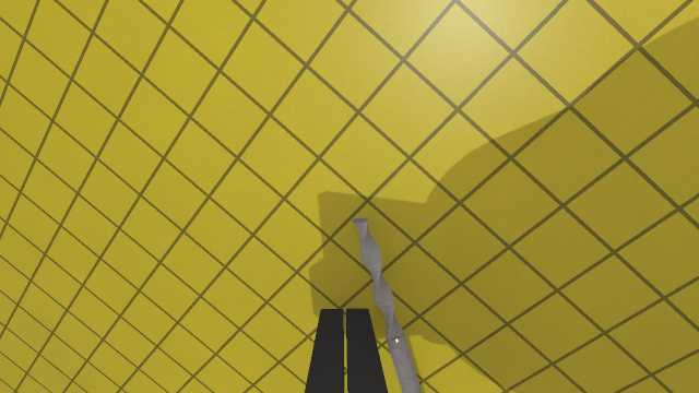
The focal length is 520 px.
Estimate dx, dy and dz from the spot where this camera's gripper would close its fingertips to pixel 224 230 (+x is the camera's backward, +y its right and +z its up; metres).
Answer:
(-0.002, -0.030, 0.023)

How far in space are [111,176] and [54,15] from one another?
0.126 feet

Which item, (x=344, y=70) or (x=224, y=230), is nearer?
(x=344, y=70)

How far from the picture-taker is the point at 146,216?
13.2 centimetres

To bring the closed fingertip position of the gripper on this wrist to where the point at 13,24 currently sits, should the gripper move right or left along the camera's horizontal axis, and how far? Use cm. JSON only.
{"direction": "left", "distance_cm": 7.6}

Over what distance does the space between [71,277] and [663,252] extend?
0.492 feet

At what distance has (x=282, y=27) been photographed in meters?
0.101

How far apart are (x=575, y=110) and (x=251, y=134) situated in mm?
65

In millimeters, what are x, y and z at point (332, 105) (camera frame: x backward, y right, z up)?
(-105, -3, 18)

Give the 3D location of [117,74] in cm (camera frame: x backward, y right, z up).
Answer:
(-11.7, -5.2, 2.7)

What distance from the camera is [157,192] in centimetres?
12.8

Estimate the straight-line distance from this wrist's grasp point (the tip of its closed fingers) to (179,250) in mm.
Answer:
47

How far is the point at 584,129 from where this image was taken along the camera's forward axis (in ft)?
0.306

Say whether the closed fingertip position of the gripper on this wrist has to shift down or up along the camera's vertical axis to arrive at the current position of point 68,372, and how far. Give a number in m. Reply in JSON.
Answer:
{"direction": "down", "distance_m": 0.027}

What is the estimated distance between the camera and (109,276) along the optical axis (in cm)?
14.6

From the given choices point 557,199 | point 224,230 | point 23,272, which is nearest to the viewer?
point 557,199

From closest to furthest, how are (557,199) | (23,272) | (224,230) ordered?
(557,199)
(224,230)
(23,272)

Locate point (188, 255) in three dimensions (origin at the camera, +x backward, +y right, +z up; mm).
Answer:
(-134, -42, -15)

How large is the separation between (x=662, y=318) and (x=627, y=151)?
1.45 inches

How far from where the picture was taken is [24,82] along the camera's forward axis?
12.5 centimetres

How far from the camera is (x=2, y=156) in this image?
5.42 inches

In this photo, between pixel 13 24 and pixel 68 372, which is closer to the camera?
pixel 13 24

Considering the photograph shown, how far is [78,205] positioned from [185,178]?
36 millimetres

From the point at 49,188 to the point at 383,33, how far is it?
9.9 cm

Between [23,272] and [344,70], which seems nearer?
[344,70]

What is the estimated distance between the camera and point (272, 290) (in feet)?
0.429

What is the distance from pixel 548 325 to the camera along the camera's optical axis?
112 mm
